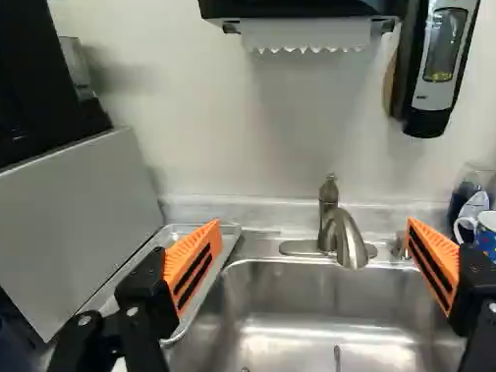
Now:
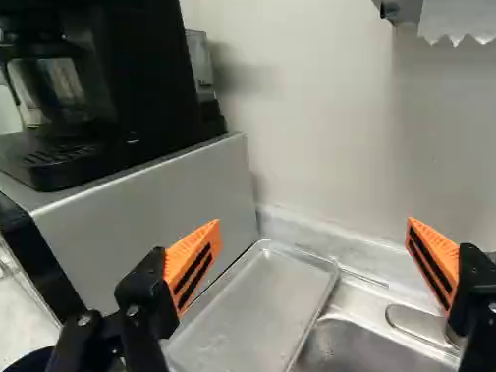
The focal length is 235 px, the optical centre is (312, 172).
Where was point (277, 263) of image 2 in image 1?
hidden
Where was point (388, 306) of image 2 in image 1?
[281, 244]
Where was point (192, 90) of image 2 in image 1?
[72, 91]
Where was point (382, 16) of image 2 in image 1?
[226, 32]
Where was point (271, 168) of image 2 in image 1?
[166, 158]
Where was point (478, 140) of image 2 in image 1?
[314, 114]
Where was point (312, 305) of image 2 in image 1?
[221, 259]
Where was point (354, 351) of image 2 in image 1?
[260, 284]
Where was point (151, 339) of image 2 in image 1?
on the gripper
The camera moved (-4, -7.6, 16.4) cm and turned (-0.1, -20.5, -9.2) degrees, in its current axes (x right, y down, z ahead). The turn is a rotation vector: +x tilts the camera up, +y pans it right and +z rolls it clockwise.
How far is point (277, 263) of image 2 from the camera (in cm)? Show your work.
Match in image 1: hidden, so can't triangulate
Depth ≈ 59.4 cm
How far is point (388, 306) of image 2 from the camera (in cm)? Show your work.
Match in image 1: (281, 244)
Lens distortion: small
Corrected for the turn = (281, 244) rotated by (0.1, 20.5, 9.2) degrees = (354, 245)
Disparity in y = 245 - 306 = -61 px
Pixels from centre = 245 - 172 = 73 px
Depth = (focal length * move down - pixels from centre * move ahead) / disparity = (235 * (-7.6) - 73 * 16.4) / (-61) = (-1786 - 1197.2) / (-61) = -2983.2 / (-61) = 48.9 cm
